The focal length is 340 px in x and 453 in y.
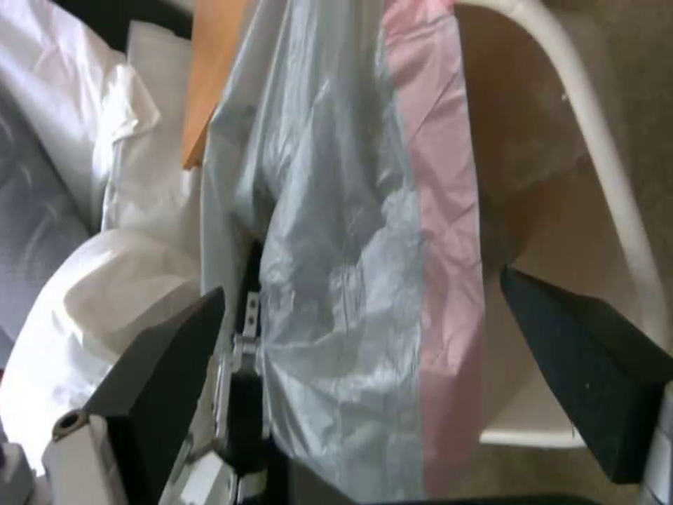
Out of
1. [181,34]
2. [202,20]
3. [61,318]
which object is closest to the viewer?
[61,318]

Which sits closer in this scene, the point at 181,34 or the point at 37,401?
the point at 37,401

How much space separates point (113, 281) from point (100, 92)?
0.352 meters

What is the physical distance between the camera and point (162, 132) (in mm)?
606

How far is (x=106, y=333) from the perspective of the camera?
36.2 centimetres

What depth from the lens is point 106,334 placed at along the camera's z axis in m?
0.361

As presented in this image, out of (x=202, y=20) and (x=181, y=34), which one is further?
(x=181, y=34)

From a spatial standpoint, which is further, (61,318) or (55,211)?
(55,211)

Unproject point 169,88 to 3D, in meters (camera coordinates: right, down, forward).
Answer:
(-0.315, -0.234, 0.638)

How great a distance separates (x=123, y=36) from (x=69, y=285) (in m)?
0.480

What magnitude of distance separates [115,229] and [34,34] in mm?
298

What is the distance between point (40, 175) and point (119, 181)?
6.23 inches

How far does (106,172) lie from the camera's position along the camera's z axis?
24.00 inches

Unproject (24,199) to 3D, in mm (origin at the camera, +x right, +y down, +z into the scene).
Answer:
(-512, -66, 552)

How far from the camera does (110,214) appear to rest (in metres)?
0.545

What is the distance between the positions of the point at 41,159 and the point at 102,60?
17.1 cm

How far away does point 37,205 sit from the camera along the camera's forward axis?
56.3 cm

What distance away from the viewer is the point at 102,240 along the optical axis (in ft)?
1.582

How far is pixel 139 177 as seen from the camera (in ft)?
1.882

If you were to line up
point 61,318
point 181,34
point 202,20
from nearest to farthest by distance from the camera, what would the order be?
1. point 61,318
2. point 202,20
3. point 181,34

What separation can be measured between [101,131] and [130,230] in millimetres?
187

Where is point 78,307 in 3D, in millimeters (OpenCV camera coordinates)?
(-271, 43, 354)

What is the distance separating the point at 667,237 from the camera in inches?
16.16
